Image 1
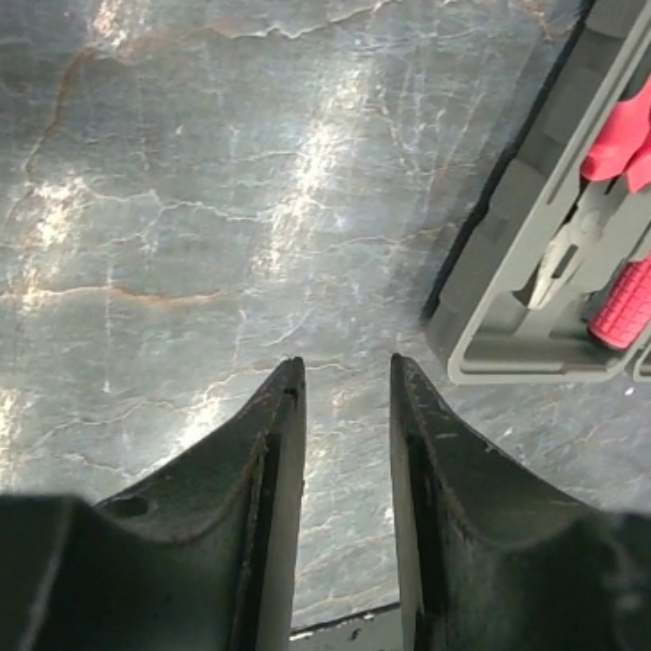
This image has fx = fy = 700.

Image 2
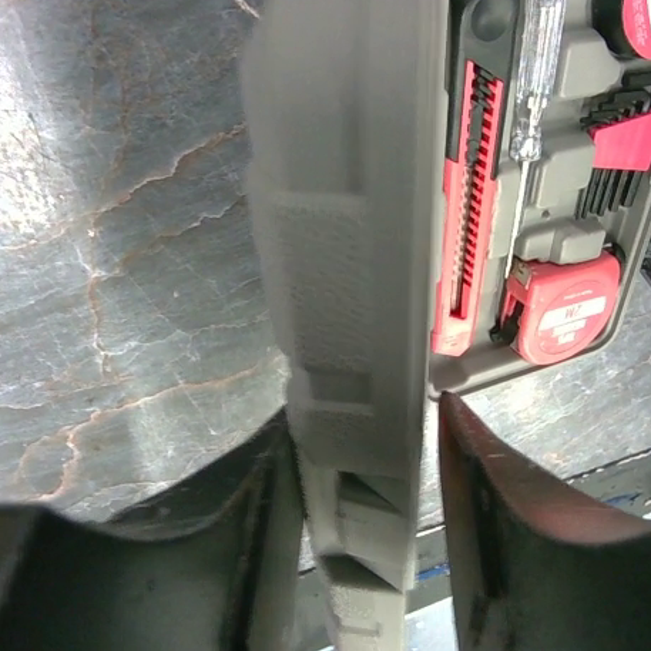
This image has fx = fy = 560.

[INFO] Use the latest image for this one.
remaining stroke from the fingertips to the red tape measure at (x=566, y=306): 3.9 inches
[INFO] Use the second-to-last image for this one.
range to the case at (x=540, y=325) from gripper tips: 6.3 inches
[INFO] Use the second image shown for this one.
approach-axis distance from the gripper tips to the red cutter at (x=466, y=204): 3.8 inches
